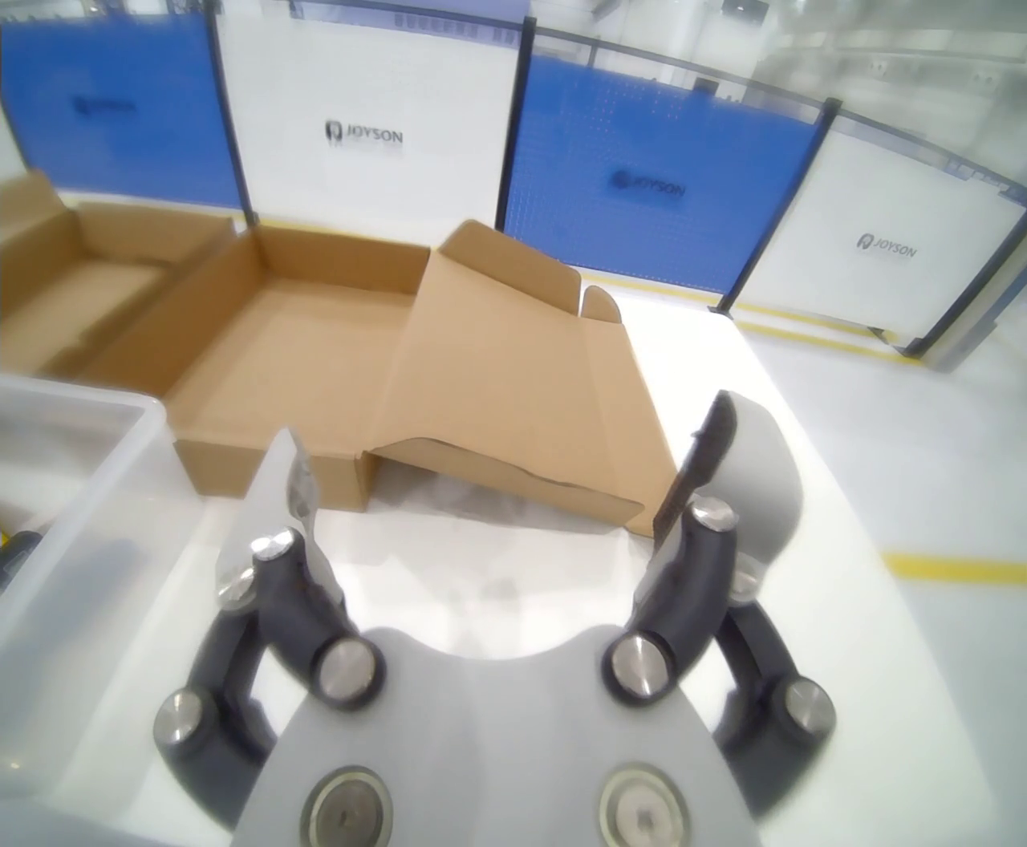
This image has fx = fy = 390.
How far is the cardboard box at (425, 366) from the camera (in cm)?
36.2
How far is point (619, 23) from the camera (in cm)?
161.7
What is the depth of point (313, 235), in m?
0.453
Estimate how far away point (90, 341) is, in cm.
28.6
